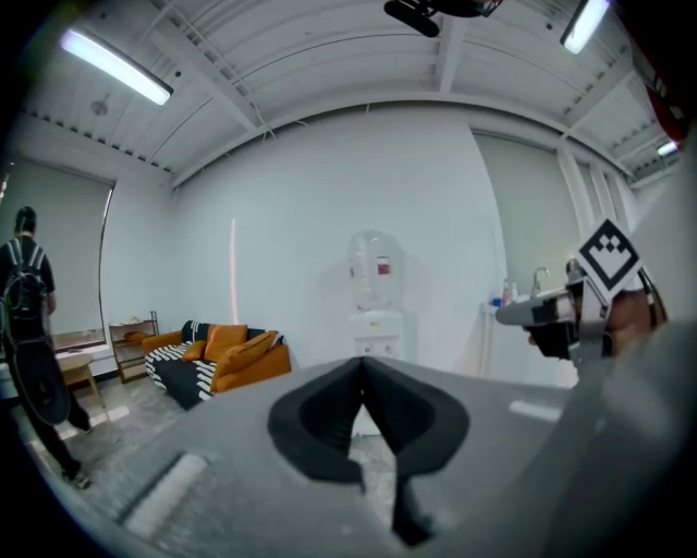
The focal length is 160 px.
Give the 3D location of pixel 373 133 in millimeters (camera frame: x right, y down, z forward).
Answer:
(173, -1329, 1229)

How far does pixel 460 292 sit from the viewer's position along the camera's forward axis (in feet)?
3.58

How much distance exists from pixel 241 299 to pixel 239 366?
77.2 cm

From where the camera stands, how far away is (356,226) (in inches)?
48.46

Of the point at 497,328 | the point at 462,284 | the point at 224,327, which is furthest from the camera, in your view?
the point at 224,327

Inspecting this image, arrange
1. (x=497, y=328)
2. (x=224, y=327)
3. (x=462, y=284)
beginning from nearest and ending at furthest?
(x=497, y=328) → (x=462, y=284) → (x=224, y=327)

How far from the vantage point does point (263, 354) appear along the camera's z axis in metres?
1.03

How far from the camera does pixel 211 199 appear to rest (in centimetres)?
150.9

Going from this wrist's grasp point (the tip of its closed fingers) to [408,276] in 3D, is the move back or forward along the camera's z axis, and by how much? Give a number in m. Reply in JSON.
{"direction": "forward", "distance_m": 1.047}

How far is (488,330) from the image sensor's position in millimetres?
947

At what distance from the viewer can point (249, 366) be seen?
0.88m

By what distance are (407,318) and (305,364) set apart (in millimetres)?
921

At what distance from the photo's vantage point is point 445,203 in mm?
1122

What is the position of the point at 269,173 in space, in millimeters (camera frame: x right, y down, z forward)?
(-848, -1038, 1385)

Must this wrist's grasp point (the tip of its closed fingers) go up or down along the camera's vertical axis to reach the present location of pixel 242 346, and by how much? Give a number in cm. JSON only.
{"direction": "down", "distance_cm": 38.6}

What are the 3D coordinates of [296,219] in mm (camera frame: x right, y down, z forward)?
(-487, -491, 1313)

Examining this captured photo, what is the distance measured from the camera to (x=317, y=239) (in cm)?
127.7

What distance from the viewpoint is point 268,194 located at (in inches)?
54.08

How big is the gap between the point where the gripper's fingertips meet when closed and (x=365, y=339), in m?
0.81

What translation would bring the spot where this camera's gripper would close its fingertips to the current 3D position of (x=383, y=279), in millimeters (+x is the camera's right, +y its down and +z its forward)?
(162, -40, 818)

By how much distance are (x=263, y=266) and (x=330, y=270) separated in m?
0.64

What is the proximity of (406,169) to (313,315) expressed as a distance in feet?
4.63

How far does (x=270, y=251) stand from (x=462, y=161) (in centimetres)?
185.3

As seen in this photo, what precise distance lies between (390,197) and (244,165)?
168.4 centimetres

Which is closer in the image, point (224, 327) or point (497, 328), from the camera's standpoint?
point (497, 328)

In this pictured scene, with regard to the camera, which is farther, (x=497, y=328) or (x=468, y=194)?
(x=468, y=194)
